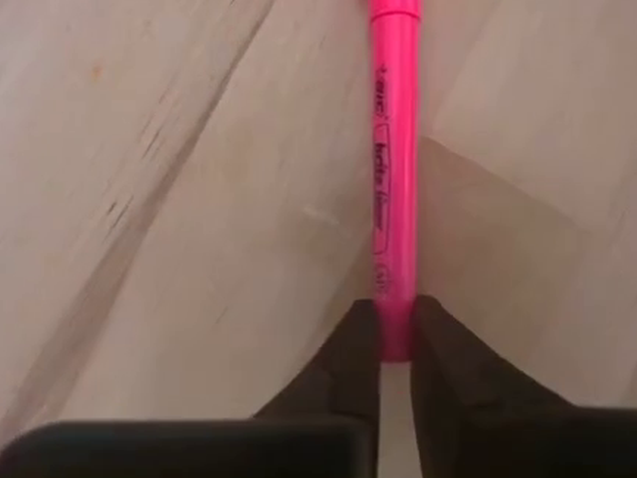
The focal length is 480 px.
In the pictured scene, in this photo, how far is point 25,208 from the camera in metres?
0.112

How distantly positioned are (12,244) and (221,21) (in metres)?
0.070

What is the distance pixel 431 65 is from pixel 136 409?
0.102 meters

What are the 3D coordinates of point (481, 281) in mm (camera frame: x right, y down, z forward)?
(36, 9, 103)

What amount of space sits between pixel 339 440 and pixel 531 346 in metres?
0.082

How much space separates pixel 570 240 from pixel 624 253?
1.2 cm

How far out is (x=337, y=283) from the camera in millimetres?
106

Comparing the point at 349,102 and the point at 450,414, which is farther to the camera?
the point at 349,102

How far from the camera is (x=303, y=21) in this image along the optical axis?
10.4cm

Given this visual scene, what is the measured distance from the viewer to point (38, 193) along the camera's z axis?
4.38 inches

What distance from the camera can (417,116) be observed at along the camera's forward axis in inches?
3.91

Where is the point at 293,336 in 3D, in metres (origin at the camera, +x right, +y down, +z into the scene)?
(-0.005, 0.022, 0.107)

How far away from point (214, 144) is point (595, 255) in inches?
3.42

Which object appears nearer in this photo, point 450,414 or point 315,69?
point 450,414

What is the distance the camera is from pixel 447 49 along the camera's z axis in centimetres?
10.1

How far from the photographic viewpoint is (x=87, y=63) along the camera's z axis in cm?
10.9

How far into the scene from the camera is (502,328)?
10.2 cm

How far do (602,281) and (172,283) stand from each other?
0.095m

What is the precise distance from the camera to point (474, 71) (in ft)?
0.331

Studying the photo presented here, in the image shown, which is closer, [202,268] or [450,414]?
[450,414]

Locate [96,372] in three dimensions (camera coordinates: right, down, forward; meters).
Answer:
(-0.051, 0.031, 0.112)
